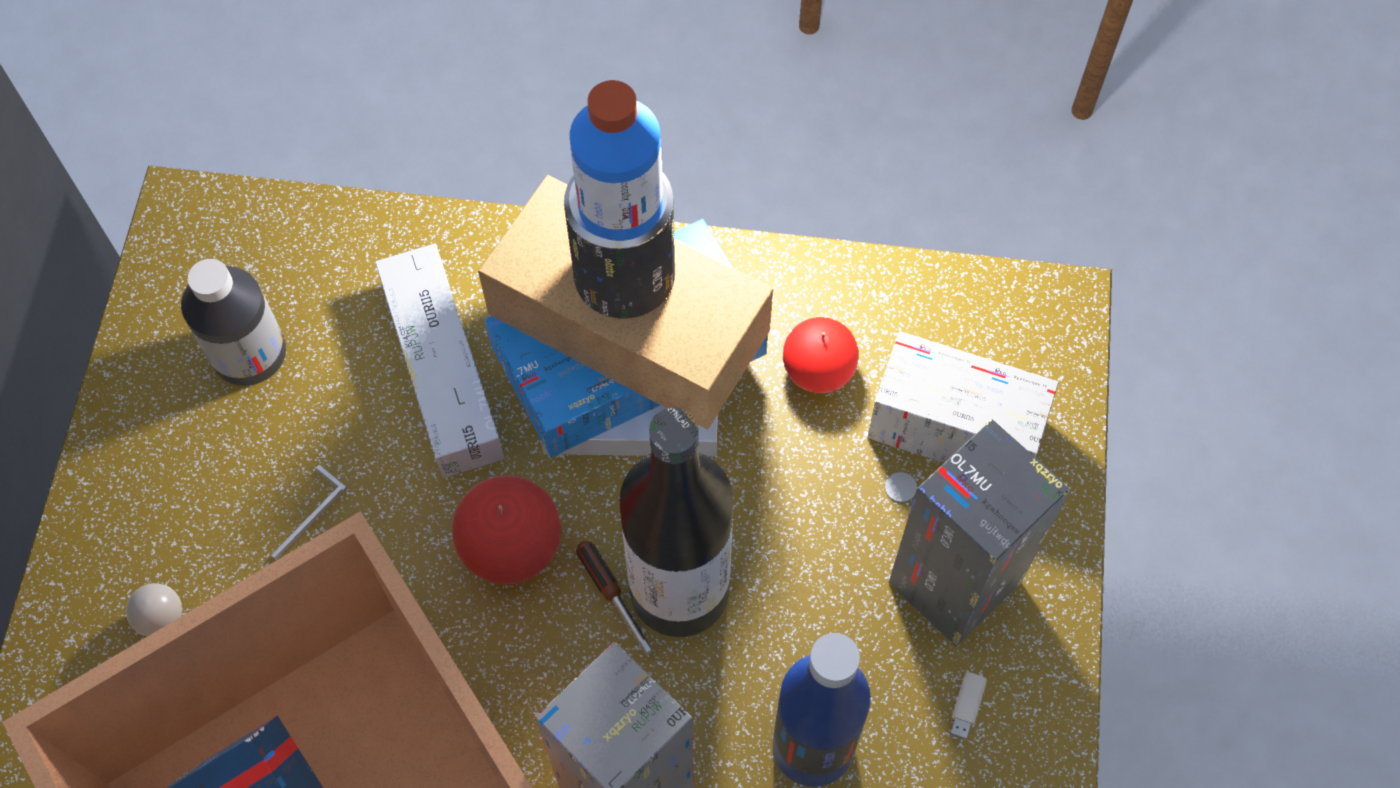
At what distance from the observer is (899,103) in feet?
7.443

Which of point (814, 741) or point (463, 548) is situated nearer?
point (814, 741)

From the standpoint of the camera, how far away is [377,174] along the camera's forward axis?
7.294ft

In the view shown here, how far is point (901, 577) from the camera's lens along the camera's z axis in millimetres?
1285

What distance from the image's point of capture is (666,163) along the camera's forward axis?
2.230m

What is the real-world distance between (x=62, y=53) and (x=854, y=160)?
1066 mm

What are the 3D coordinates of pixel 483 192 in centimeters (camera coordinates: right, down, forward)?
(-27.8, -25.9, 221.2)

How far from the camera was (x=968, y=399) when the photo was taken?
1305 millimetres

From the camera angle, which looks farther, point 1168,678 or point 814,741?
point 1168,678

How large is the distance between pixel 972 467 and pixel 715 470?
17.2cm

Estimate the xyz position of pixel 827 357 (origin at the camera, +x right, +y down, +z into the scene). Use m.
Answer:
(0.099, -0.028, 1.339)

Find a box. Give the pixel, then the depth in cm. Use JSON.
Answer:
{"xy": [439, 361], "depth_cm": 135.0}

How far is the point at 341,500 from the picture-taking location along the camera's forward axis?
4.415 feet

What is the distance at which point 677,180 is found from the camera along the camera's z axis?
7.280 ft

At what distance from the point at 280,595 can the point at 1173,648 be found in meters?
1.150

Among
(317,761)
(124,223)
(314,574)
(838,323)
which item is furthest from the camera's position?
(124,223)

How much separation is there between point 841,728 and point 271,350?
1.830ft

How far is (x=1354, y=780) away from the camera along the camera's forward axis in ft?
6.209
